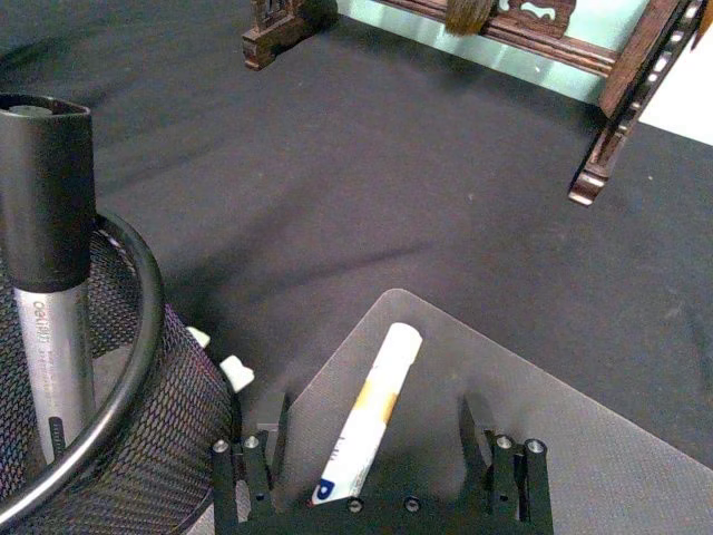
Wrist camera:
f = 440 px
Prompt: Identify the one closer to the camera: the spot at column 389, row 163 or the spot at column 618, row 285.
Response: The spot at column 618, row 285.

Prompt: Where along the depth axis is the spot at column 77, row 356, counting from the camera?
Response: 126 mm.

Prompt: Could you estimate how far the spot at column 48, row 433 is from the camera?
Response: 136 mm.

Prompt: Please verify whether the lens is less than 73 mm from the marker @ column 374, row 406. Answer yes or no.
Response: No.

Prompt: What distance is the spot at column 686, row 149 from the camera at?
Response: 278 mm.

